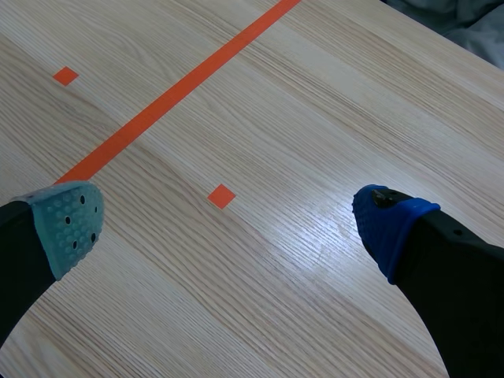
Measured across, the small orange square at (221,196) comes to 0.020 metres.
